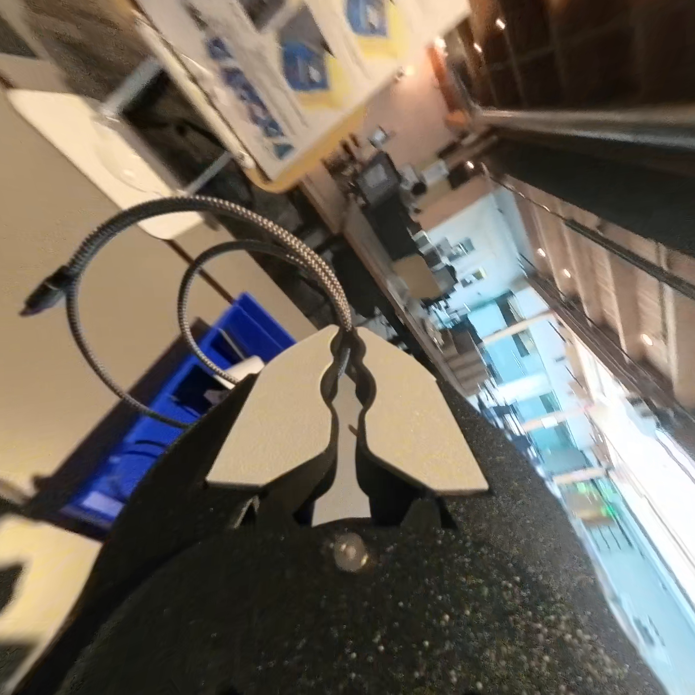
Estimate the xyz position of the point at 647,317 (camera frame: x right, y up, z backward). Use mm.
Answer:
(4980, 496, -4848)

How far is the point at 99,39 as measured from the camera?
174.7 cm

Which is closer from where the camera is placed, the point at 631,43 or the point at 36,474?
the point at 36,474

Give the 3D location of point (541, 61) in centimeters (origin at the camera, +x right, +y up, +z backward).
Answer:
(240.9, 354.9, -361.7)

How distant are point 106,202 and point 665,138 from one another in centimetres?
303.0

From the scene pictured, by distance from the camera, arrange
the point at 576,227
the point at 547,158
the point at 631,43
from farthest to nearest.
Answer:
the point at 576,227 → the point at 547,158 → the point at 631,43

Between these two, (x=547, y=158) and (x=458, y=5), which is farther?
(x=547, y=158)

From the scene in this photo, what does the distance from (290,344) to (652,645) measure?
6.830 m

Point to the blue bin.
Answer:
[169, 406]

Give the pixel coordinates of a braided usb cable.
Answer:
[263,225]

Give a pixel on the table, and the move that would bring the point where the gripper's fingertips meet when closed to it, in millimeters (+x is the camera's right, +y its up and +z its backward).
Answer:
(56, 180), offset (-372, 203, -230)

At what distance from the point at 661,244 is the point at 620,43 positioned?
2337 mm

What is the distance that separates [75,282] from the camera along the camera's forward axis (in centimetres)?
13.2

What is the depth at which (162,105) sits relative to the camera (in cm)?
199.2

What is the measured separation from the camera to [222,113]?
18.08 inches

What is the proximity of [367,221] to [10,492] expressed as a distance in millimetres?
2378

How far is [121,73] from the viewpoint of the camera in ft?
5.848

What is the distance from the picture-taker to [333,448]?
0.245ft

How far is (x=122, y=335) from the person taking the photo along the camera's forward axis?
35.9 cm

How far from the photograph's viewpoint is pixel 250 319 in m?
0.451
